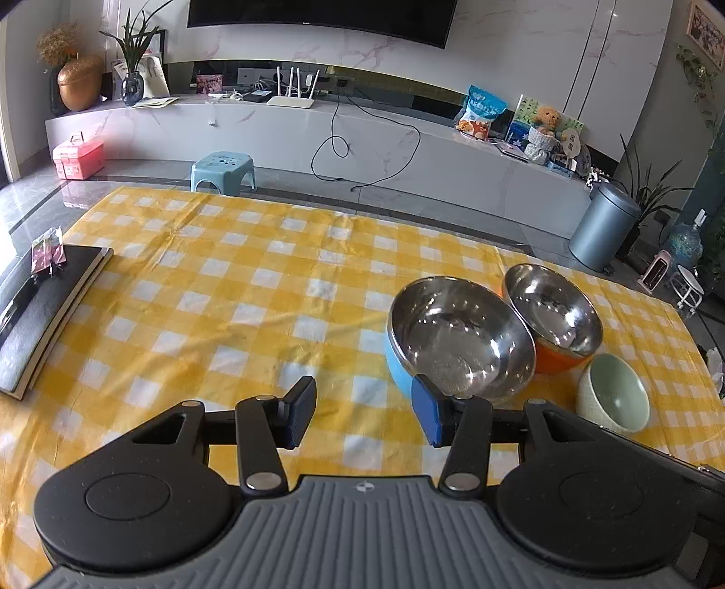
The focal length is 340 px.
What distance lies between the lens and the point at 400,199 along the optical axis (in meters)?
1.359

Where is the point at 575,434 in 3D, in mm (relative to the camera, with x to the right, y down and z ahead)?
(58, 36, 74)

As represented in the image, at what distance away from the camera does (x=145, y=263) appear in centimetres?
31.8

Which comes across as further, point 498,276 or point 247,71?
point 247,71

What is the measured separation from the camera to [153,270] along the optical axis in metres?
0.313

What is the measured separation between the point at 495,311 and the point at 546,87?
1.542 metres

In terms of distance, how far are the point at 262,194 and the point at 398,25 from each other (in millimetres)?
892

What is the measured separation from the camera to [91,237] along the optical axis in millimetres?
330

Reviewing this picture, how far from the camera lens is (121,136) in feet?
3.937

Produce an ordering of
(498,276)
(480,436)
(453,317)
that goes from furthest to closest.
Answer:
(498,276)
(453,317)
(480,436)

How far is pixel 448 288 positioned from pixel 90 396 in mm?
317

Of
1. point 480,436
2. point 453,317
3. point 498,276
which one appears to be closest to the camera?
point 480,436

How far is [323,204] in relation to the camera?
1233mm

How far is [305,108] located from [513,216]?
1.027 metres

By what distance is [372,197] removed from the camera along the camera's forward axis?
1326 mm

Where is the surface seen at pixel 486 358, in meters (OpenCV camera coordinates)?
(0.100, 0.046, 0.261)

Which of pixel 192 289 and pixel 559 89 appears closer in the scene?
pixel 192 289

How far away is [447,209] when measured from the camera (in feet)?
4.538

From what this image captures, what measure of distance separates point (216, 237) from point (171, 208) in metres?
0.109

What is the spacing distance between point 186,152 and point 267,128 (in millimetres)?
416

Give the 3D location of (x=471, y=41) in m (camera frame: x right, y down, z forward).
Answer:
(0.463, -1.127, 1.080)

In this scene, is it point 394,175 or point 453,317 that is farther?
point 394,175

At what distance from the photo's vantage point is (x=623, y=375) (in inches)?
10.74
